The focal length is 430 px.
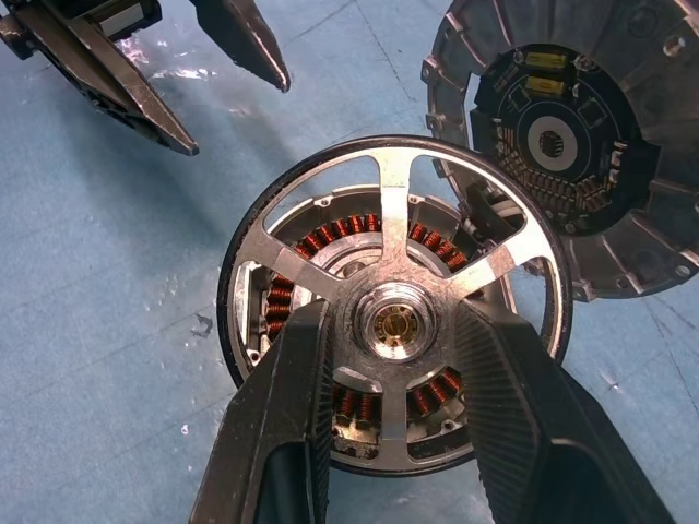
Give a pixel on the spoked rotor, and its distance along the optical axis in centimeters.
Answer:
(395, 299), 9.5 centimeters

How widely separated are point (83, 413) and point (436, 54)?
0.573ft

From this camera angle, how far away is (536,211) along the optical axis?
105 mm

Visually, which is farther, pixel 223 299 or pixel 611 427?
pixel 223 299

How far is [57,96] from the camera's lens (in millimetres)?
223

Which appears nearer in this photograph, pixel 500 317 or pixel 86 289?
pixel 500 317

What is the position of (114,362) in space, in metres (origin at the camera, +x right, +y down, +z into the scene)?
(-0.089, 0.039, 0.166)

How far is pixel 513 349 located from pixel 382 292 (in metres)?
0.031

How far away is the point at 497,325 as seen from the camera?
7.8 cm

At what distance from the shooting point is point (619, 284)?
0.116 metres

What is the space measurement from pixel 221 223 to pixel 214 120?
6.2 centimetres

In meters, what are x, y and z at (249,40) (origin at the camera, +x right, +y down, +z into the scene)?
(-0.035, -0.082, 0.158)

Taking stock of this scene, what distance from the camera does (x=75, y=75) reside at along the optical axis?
14.3 centimetres

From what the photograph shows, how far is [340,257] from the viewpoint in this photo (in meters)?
0.139

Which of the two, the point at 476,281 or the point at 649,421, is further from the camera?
the point at 649,421

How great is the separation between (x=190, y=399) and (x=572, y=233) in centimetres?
14.3

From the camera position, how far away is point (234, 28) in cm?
16.0

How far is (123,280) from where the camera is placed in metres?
0.181
